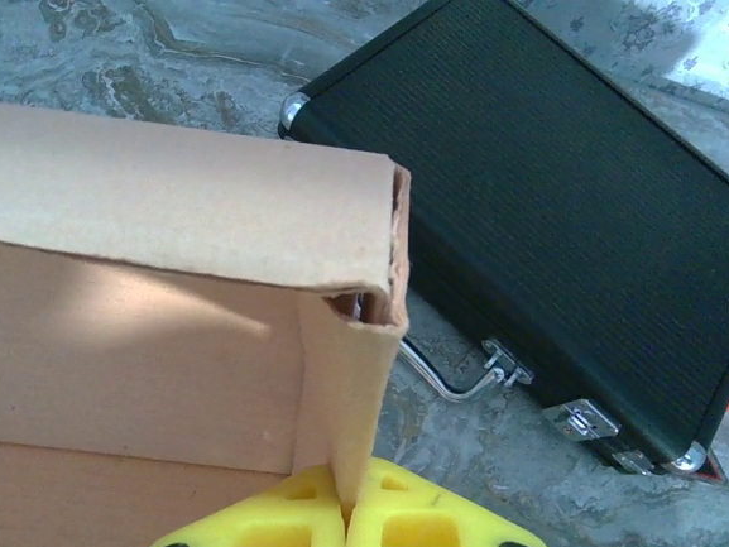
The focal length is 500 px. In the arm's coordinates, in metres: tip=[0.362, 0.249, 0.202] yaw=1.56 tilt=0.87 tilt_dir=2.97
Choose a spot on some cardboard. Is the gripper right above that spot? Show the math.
Cardboard: at (125, 335)
Where the gripper would land: (344, 490)
Error right in the image ≈ -0.051 m
Error up in the image ≈ 0.040 m
Image right, in the arm's axes = (cos(yaw), sin(yaw)) = (cos(1.56), sin(1.56)) = (0.011, 1.000)
Image up, in the arm's axes = (-sin(yaw), cos(yaw)) = (-1.000, 0.011)
Move = error right · image right + error up · image up = -0.051 · (0.011, 1.000) + 0.040 · (-1.000, 0.011) = (-0.041, -0.051) m
Target = tip + move = (0.362, 0.249) + (-0.041, -0.051) = (0.321, 0.198) m
Length of the move = √((-0.041)² + (-0.051)²) = 0.065 m
Lined up (within 0.02 m)? 0.065 ≥ 0.02, so no
